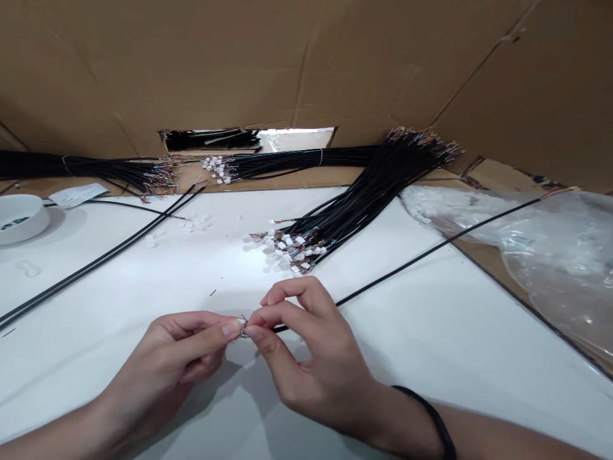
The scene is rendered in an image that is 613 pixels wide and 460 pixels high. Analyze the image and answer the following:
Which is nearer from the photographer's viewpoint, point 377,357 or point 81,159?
point 377,357

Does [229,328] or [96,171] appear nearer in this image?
[229,328]

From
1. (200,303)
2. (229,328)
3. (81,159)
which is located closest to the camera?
(229,328)

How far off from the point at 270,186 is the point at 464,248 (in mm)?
336

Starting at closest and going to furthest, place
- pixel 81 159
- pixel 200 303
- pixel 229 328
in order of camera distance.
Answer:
pixel 229 328
pixel 200 303
pixel 81 159

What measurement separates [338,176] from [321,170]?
4.1 cm

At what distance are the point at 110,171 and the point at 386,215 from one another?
0.540 meters

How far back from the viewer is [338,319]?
15.1 cm

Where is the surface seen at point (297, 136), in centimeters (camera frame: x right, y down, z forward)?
(-3.1, -39.2, 65.3)

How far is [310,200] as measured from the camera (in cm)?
40.8

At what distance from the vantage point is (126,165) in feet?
1.026

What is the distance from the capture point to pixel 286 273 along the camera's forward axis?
0.893ft

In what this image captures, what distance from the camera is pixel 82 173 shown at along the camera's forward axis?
304 mm

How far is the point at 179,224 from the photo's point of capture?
288 millimetres

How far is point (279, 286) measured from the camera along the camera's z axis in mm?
156

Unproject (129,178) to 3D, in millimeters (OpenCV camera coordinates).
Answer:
(-342, -135, 319)

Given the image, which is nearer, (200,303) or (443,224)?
(200,303)

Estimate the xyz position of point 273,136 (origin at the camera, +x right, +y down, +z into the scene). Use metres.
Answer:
(-0.101, -0.375, 0.608)

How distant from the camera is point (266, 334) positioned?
0.146 meters

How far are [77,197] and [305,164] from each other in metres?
0.471

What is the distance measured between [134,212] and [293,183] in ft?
1.046

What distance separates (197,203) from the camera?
0.333 m

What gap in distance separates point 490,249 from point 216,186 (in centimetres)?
46.3
